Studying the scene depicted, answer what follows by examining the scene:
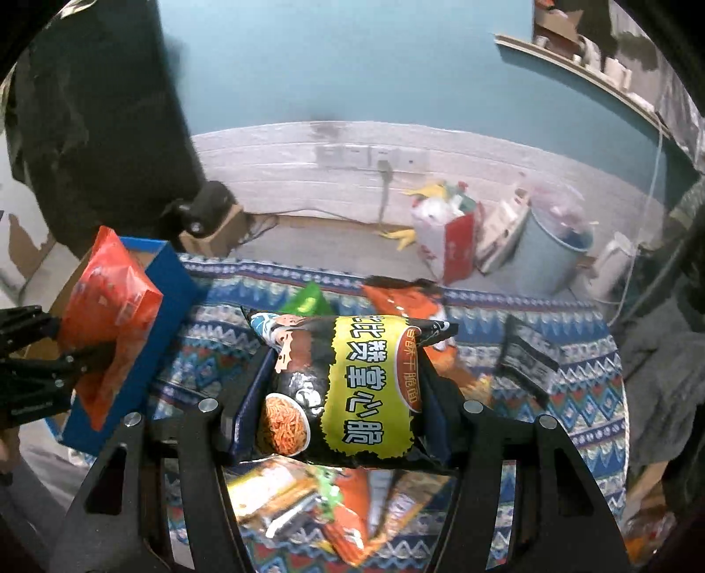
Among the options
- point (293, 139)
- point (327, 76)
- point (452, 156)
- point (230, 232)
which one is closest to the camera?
point (327, 76)

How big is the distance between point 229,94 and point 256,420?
0.937m

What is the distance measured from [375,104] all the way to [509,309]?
2.081 ft

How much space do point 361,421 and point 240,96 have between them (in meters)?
0.928

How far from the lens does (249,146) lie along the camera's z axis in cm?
81.3

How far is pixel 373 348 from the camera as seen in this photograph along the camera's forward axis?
89mm

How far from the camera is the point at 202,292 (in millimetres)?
387

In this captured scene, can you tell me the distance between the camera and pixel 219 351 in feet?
1.006

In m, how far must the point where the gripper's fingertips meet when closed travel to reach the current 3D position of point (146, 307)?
0.133

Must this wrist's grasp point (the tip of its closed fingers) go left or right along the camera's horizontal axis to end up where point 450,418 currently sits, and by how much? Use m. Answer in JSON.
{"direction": "right", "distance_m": 0.030}

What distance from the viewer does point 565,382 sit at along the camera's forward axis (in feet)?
0.830

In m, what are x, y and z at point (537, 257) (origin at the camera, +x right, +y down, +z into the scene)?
(0.572, -0.080, 0.639)

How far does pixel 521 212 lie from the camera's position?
0.646 meters

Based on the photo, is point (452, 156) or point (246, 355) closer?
point (246, 355)

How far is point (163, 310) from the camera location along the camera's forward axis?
12.25 inches

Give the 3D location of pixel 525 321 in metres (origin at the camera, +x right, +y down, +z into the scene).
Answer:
(0.249, 0.049, 0.305)

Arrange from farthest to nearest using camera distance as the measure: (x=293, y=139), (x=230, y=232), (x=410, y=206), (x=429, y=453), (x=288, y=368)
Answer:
1. (x=230, y=232)
2. (x=410, y=206)
3. (x=293, y=139)
4. (x=288, y=368)
5. (x=429, y=453)

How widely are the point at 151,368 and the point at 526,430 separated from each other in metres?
0.399

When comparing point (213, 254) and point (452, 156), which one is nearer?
point (452, 156)

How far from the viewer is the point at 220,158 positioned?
0.870 m

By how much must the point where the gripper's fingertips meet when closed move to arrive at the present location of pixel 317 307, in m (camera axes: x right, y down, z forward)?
(-0.027, -0.012, 0.167)

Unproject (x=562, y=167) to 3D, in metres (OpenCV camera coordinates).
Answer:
(0.682, -0.363, 0.572)

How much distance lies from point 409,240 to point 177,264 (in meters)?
0.767

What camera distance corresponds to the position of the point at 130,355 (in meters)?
0.162

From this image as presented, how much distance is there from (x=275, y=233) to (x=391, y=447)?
1016 millimetres

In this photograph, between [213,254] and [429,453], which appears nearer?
[429,453]

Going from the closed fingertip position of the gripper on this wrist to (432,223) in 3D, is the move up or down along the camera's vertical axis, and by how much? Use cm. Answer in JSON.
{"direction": "up", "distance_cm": 19.0}
